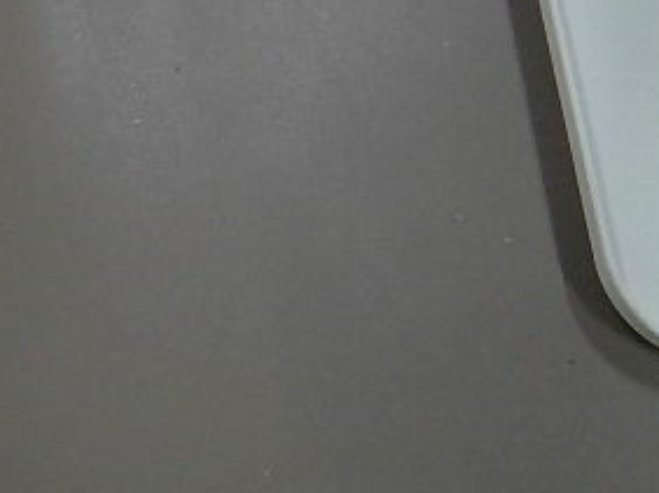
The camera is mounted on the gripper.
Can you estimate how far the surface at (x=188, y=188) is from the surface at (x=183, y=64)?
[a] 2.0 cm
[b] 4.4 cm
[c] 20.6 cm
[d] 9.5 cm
[b] 4.4 cm
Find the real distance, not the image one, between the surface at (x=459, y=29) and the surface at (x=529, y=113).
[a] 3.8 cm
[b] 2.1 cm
[a] 3.8 cm
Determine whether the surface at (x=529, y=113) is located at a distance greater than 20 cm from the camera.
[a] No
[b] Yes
[b] Yes
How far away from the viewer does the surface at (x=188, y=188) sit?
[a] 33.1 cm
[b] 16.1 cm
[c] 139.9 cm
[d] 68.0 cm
[a] 33.1 cm
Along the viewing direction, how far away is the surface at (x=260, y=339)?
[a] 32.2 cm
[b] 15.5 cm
[a] 32.2 cm
